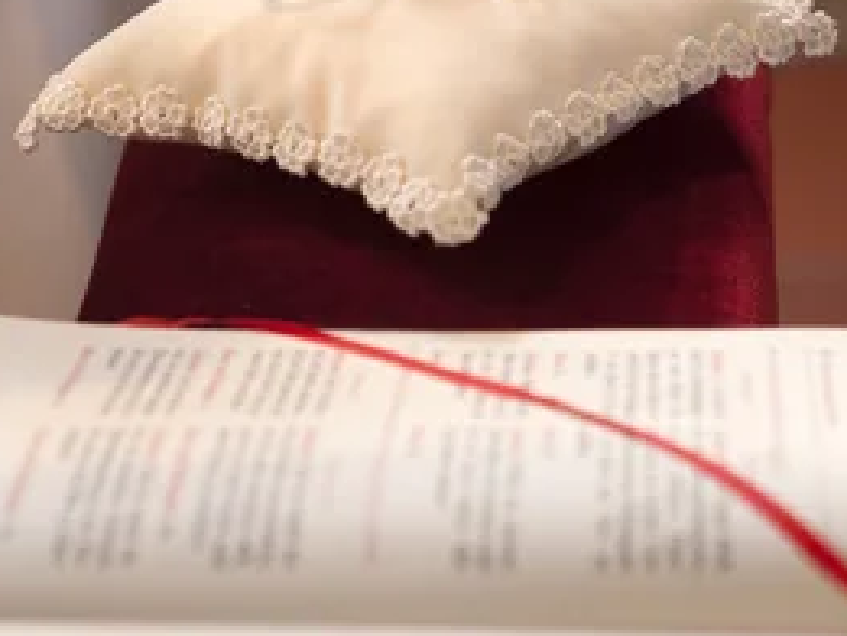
how far away is the red ribbon bookmark from the camera in this shot
[feet]
4 ft
Compute the depth of the lace trim on pillow in camera coordinates. [feet]
4 ft
Looking at this photo, what's the depth of the red velvet cushion at <517, 270>? [feet]
4 ft
